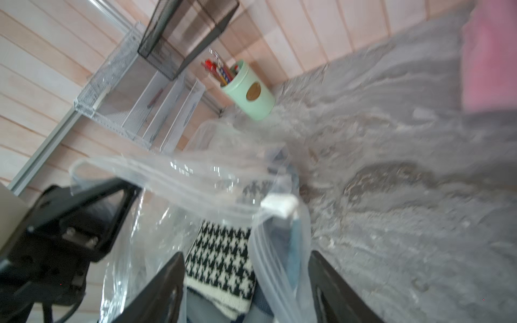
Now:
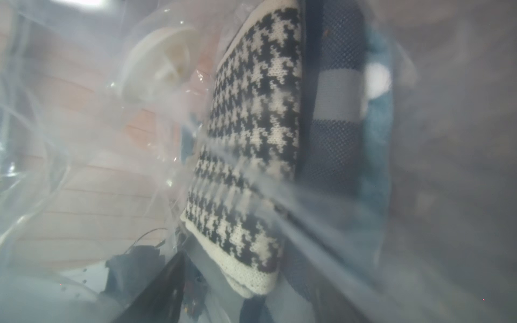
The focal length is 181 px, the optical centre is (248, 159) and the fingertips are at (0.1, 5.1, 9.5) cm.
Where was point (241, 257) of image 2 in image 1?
[234, 292]
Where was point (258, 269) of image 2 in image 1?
[242, 297]
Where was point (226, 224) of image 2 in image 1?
[225, 274]
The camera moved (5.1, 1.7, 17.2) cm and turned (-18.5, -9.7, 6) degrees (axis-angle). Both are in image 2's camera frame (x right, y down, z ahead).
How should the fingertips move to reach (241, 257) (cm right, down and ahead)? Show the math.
Same point in image 1: (234, 292)
Lens distortion: small, but non-square pixels can throw off triangulation
Depth ~ 14.8 cm
Right of the camera ~ -0.5 cm
Down from the camera ~ 7.5 cm
From the fingertips = (right, down, depth) - fingertips = (-0.5, 7.5, 14.8) - (0.1, 5.1, 9.5) = (-0.6, 2.4, 5.3) cm
Would the fingertips close on that exact spot? no
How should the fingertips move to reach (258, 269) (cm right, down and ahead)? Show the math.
Same point in image 1: (242, 297)
Lens distortion: small, but non-square pixels can throw off triangulation
Depth ~ 13.7 cm
Right of the camera ~ 0.8 cm
Down from the camera ~ 7.8 cm
From the fingertips = (right, down, depth) - fingertips = (0.8, 7.8, 13.7) - (0.1, 5.1, 9.5) = (0.7, 2.7, 4.2) cm
Would the fingertips close on that exact spot? no
